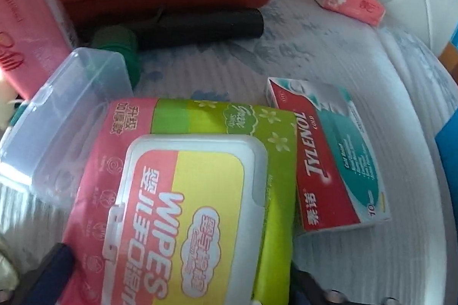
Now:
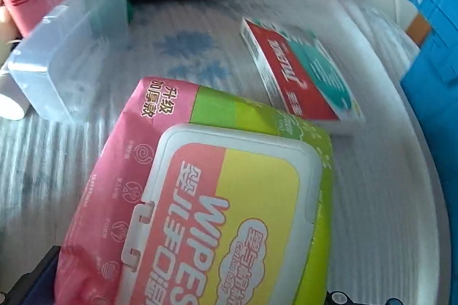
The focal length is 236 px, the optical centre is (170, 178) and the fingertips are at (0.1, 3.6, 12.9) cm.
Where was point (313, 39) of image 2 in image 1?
[347, 103]
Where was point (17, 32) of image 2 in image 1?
[17, 93]
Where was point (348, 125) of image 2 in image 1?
[370, 223]
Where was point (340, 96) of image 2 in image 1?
[368, 187]
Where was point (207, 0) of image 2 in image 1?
[229, 44]
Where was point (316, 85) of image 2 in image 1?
[342, 175]
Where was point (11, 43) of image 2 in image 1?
[13, 103]
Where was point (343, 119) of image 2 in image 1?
[365, 222]
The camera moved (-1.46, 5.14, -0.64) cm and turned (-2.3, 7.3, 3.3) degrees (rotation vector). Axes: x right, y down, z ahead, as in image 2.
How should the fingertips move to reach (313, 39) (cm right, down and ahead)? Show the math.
In image 1: (347, 103)
Lens distortion: too large to triangulate
Depth by eye ≈ 14.8 cm
Right of the camera ≈ 12.3 cm
Down from the camera ≈ -11.9 cm
Offset = (right, down, depth) − fingertips = (12.3, -11.9, 14.8) − (0.1, 3.6, 12.9) = (12.2, -15.5, 1.9) cm
Between the fingers? no
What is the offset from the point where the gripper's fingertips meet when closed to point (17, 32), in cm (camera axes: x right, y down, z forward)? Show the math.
In image 1: (17, 93)
Lens distortion: too large to triangulate
Depth by eye ≈ 13.0 cm
Right of the camera ≈ -12.1 cm
Down from the camera ≈ -11.5 cm
Offset = (right, down, depth) − fingertips = (-12.1, -11.5, 13.0) − (0.1, 3.6, 12.9) = (-12.2, -15.1, 0.1) cm
Between the fingers? no
